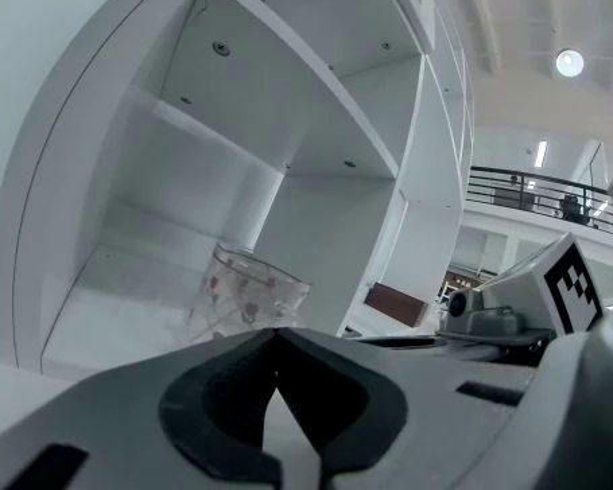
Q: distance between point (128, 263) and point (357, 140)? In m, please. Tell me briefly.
As the crow flies, point (128, 263) to point (357, 140) is 0.320 m.
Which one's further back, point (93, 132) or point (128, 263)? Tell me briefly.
Checking point (93, 132) against point (128, 263), the farther from the camera turns out to be point (128, 263).
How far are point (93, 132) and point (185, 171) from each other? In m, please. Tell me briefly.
Taking depth into account, point (93, 132) and point (185, 171) are 0.252 m apart.
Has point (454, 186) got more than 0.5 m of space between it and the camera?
Yes
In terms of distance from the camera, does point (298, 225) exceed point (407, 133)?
Yes
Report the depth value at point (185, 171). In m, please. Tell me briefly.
Point (185, 171) lies at roughly 0.282 m from the camera.
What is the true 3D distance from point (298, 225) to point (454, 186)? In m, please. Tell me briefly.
Taking depth into account, point (298, 225) and point (454, 186) are 0.619 m apart.
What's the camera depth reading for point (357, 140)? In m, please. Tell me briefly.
Point (357, 140) lies at roughly 0.189 m from the camera.
